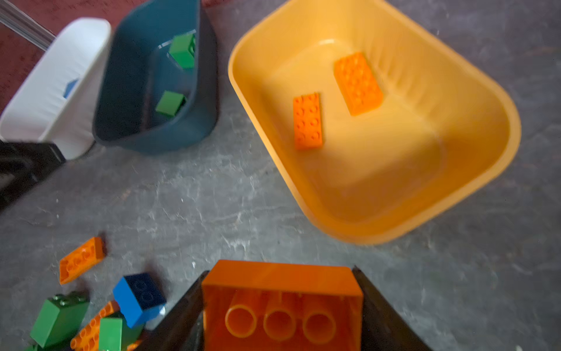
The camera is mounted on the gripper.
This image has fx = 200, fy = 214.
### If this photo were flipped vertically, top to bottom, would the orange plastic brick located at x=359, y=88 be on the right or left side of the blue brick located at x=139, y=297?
right

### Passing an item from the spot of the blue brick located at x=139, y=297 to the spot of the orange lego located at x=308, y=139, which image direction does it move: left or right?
right

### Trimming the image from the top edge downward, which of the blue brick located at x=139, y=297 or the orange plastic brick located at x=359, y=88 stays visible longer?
the blue brick

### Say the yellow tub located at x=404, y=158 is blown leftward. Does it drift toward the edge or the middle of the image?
the middle

